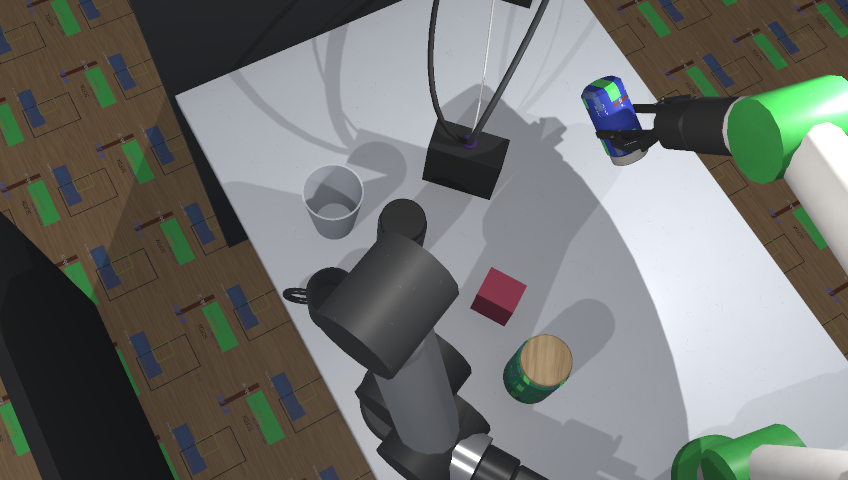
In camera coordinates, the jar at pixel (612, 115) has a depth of 1.2 m.
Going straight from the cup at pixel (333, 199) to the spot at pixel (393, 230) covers 0.2 m.
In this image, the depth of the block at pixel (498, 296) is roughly 1.2 m.
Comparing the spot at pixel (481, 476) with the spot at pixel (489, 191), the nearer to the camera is the spot at pixel (481, 476).
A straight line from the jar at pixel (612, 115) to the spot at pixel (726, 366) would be 0.4 m long.
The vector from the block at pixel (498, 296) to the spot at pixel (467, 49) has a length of 0.5 m.
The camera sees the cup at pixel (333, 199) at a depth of 1.3 m.
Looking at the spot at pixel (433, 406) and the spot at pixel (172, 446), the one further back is the spot at pixel (172, 446).
